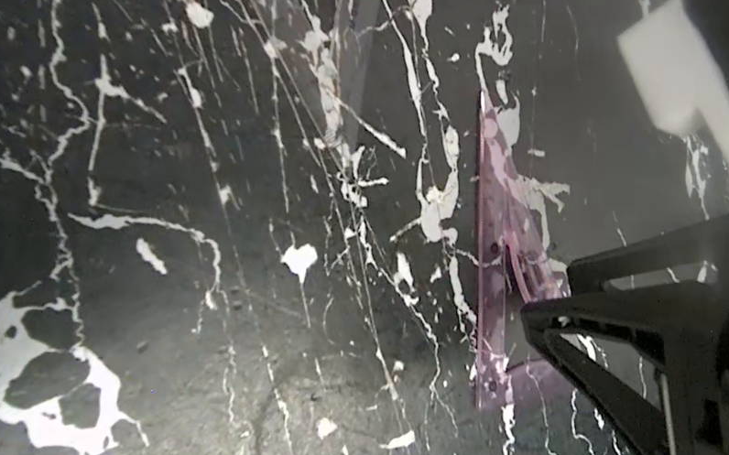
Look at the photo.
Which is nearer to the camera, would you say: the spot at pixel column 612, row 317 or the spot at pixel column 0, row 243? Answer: spot at pixel column 0, row 243
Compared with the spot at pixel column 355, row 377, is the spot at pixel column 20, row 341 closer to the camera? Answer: Yes
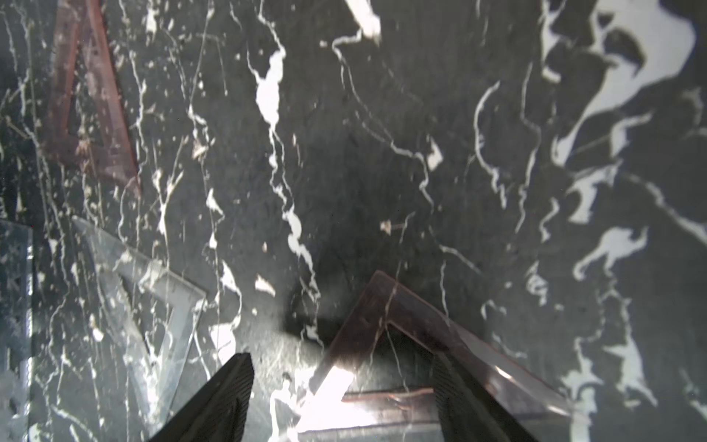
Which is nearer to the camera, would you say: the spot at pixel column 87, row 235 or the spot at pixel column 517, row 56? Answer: spot at pixel column 517, row 56
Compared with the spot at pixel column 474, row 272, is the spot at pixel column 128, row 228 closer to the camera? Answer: No
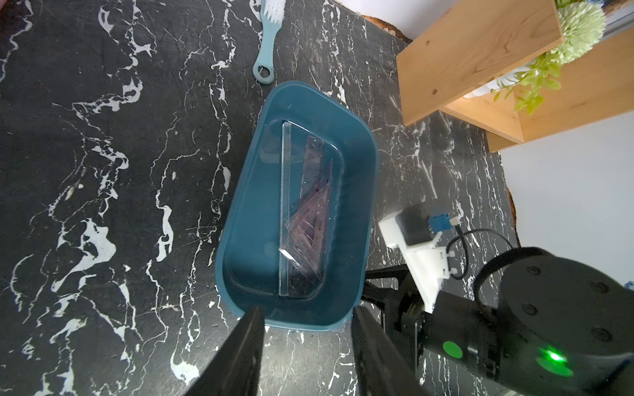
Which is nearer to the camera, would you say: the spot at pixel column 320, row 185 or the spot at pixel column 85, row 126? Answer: spot at pixel column 85, row 126
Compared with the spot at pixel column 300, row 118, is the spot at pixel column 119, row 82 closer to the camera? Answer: Yes
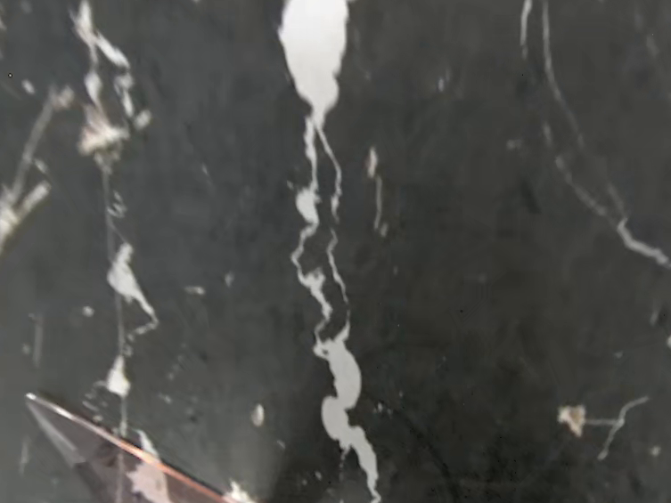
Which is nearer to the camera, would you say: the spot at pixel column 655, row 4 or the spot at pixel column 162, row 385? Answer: spot at pixel column 655, row 4
